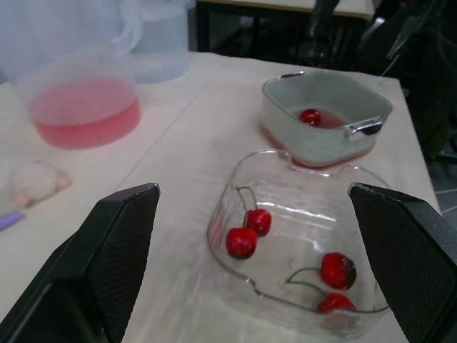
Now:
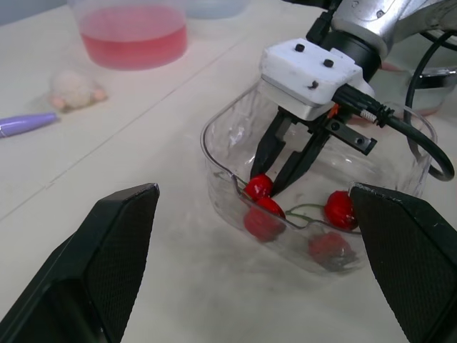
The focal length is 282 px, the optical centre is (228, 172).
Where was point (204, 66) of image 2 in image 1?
[162, 133]
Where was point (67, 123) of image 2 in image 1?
[34, 220]
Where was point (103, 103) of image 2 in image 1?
[69, 188]
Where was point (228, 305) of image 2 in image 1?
out of view
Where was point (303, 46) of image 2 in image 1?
moved
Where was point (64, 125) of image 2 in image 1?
[31, 222]
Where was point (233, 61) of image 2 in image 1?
[188, 124]
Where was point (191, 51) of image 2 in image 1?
[145, 118]
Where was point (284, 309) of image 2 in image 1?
out of view
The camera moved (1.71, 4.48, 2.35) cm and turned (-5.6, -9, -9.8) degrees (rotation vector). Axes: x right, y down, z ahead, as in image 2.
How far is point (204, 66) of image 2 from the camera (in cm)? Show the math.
In image 1: (162, 133)
Lens distortion: small
Corrected for the turn = (162, 133) rotated by (5.6, 9, 9.8) degrees = (216, 99)
Disparity in y = 99 - 66 = 33 px
Pixels from centre = 99 - 172 = -73 px
Depth = (focal length * move down - pixels from centre * move ahead) / disparity = (282 * 4.48 - (-73) * 2.35) / 33 = (1263.36 - (-171.55)) / 33 = 1434.91 / 33 = 43.5 cm
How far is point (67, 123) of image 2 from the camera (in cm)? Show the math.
In image 1: (34, 220)
Lens distortion: small
Corrected for the turn = (34, 220) rotated by (5.6, 9, 9.8) degrees = (92, 162)
Disparity in y = 162 - 123 = 39 px
Pixels from centre = 162 - 172 = -10 px
Depth = (focal length * move down - pixels from centre * move ahead) / disparity = (282 * 4.48 - (-10) * 2.35) / 39 = (1263.36 - (-23.5)) / 39 = 1286.86 / 39 = 33.0 cm
